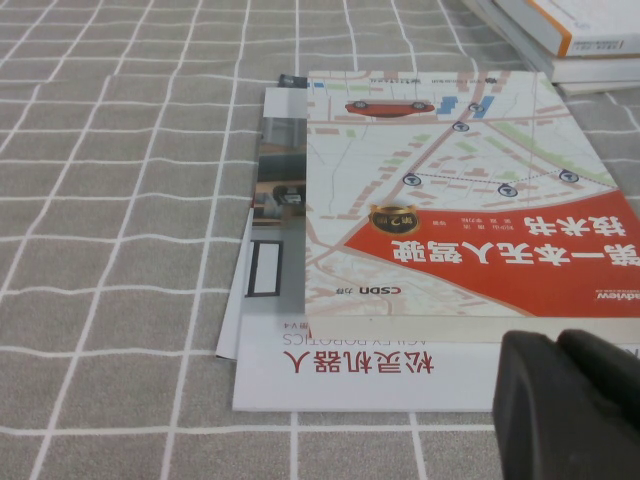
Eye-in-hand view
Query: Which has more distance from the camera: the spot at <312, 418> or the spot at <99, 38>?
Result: I'd go with the spot at <99, 38>.
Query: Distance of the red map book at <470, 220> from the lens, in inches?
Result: Somewhere near 12.3 in.
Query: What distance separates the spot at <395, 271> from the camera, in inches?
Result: It's roughly 11.1 in from the lens.
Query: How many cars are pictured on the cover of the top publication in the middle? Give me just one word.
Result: One
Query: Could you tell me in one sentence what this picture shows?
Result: A book with a map and a red area on its cover lies on top of some printed brochures on a grey cloth with a white grid pattern, with more books at the top right and a dark object at the lower right.
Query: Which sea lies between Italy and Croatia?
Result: The Adriatic Sea
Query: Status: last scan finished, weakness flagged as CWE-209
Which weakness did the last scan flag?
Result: The last scan flagged CWE-209.
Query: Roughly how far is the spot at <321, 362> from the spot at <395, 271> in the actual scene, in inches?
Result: It comes to 2.1 in.
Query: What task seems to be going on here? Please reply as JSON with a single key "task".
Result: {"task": "possibly reaching toward or picking up a book lying on a cloth-covered surface"}
